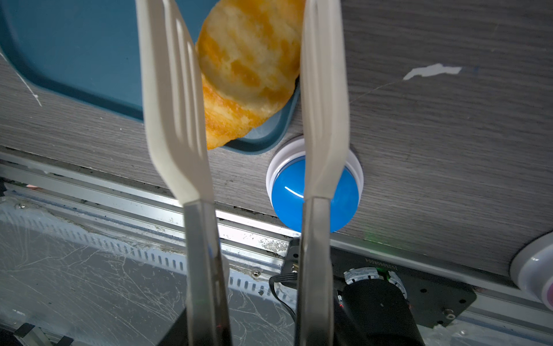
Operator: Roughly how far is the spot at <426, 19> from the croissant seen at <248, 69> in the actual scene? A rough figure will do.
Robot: 12 centimetres
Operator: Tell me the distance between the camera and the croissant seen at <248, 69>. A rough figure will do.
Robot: 11 centimetres
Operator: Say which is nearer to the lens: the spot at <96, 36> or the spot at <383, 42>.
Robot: The spot at <383, 42>
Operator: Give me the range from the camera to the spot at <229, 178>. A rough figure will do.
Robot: 20 centimetres
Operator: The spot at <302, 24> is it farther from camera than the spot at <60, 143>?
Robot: No
